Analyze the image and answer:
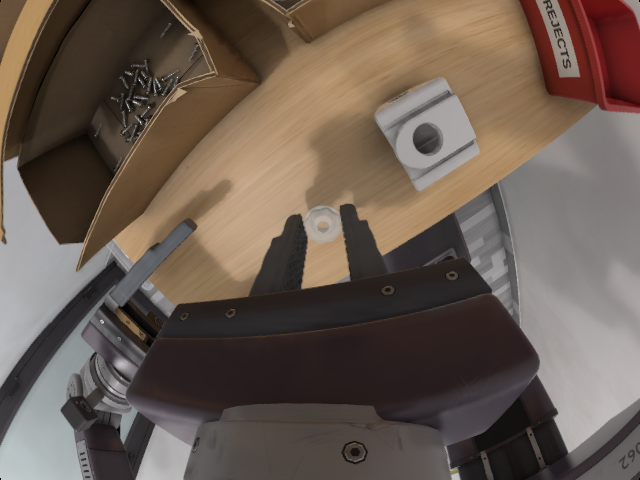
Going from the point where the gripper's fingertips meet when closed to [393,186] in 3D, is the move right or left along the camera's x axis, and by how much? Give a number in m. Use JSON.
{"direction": "right", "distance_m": 0.062}

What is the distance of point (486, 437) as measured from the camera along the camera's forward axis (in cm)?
28.2

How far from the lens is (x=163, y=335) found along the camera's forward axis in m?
0.067

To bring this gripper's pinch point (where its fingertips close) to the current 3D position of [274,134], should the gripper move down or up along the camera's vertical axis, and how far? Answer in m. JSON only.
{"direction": "up", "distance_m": 0.074}

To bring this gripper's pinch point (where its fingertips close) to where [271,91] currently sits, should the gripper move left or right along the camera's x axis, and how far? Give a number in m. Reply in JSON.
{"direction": "left", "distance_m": 0.042}

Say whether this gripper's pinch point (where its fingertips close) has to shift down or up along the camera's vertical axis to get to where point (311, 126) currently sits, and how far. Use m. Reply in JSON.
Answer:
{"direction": "up", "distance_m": 0.079}

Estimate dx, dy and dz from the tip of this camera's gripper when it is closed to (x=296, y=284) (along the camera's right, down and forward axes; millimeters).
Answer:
(-15, 36, -60)

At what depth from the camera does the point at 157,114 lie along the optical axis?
0.094 metres

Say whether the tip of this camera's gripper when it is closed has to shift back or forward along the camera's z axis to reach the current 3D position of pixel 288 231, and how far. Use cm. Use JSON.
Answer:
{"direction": "back", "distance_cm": 3.3}

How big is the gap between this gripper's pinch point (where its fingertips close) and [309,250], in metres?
0.053

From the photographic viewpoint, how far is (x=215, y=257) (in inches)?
9.36

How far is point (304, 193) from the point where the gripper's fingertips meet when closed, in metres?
0.038

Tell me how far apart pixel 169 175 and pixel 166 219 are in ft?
0.171

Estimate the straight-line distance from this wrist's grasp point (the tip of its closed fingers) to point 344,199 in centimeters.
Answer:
3.7

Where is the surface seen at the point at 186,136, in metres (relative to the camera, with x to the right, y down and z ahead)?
(-0.099, -0.077, 0.147)

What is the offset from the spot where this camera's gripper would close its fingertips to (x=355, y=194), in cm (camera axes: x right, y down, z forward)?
(2.9, -2.7, 2.1)

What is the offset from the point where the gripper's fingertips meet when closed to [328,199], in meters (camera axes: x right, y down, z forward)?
(0.005, -0.023, 0.023)

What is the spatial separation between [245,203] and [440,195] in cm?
18.1

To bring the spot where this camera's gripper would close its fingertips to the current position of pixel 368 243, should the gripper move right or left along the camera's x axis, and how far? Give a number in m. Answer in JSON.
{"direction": "right", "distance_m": 0.021}

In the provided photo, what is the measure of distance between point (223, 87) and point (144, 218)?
0.182 meters
